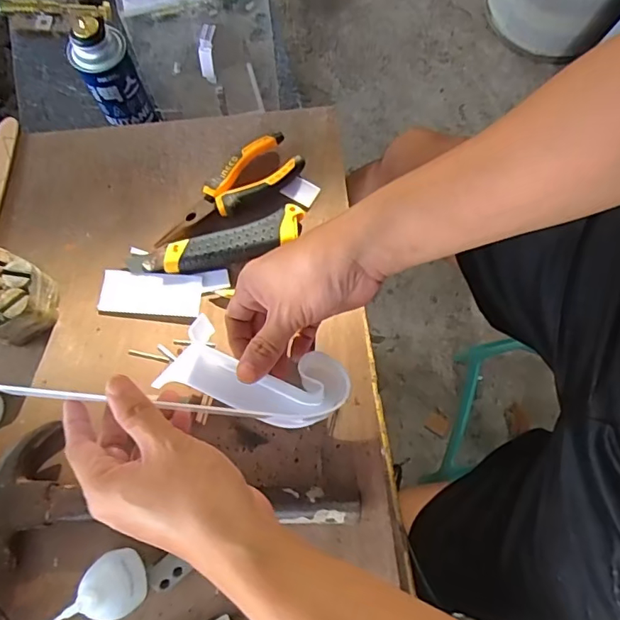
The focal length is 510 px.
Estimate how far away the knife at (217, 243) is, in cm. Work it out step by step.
Opposite edges: (132, 272), (305, 215)
Physical size across the line of sight ≈ 16.9 cm
Size in pixels = √((305 − 132)² + (272 − 215)²) = 182 px
Distance = focal length × physical size / size in pixels = 510 × 16.9 / 182 = 47.4 cm
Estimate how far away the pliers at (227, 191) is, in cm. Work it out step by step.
Opposite edges: (154, 245), (304, 160)
Physical size across the line of sight ≈ 16.6 cm
Size in pixels = √((304 − 154)² + (245 − 160)²) = 172 px
Distance = focal length × physical size / size in pixels = 510 × 16.6 / 172 = 49.2 cm
